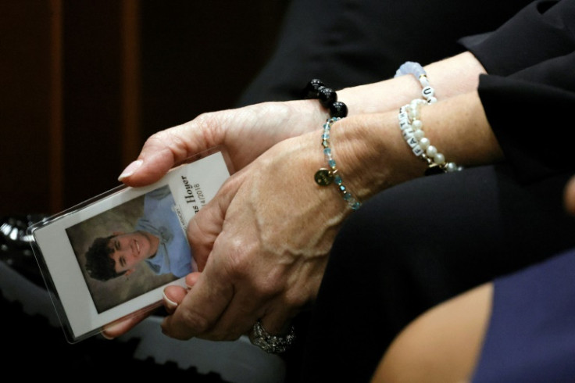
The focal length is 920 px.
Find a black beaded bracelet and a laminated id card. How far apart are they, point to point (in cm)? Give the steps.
Black beaded bracelet: at (326, 98), depth ≈ 55.2 cm
Laminated id card: at (123, 245), depth ≈ 52.9 cm
Difference in the image plane ≈ 14.6 cm
Depth difference = 55.2 - 52.9 = 2.3 cm
Straight-line distance = √(difference in the image plane² + depth difference²) = √(14.6² + 2.3²) = 14.8 cm
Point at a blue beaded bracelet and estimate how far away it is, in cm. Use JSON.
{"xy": [333, 169], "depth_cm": 48.6}
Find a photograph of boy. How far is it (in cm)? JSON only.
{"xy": [132, 249], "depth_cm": 53.0}
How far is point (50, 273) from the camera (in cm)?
51.6
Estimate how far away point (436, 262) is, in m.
0.41
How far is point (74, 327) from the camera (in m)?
0.52
